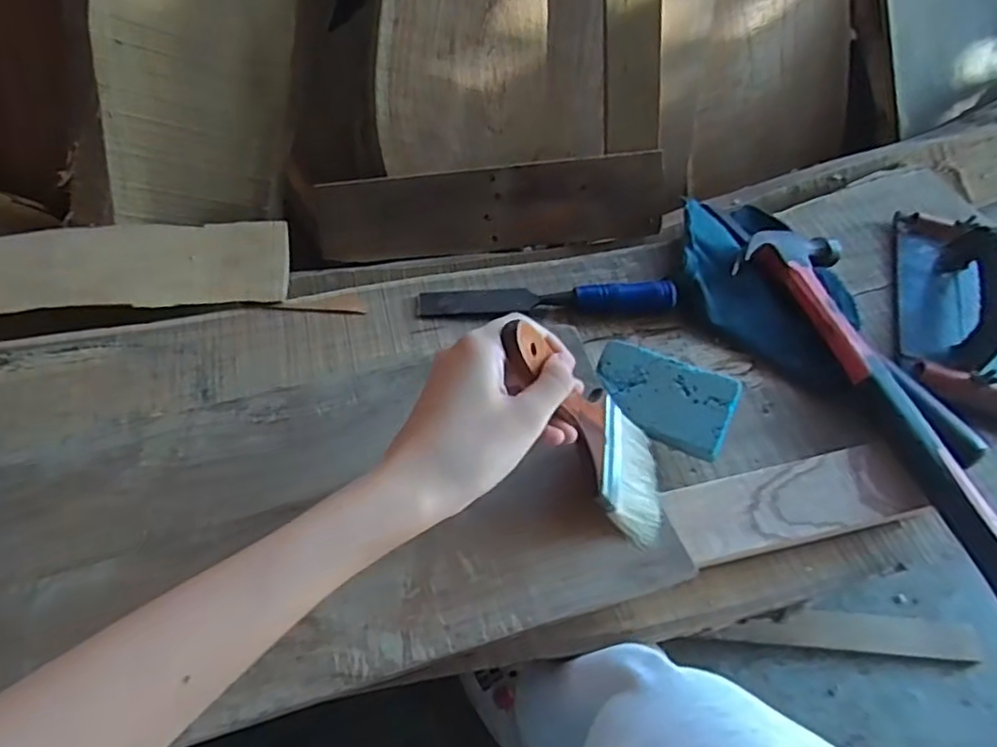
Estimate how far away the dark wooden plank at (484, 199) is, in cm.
63.3
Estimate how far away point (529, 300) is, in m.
0.53
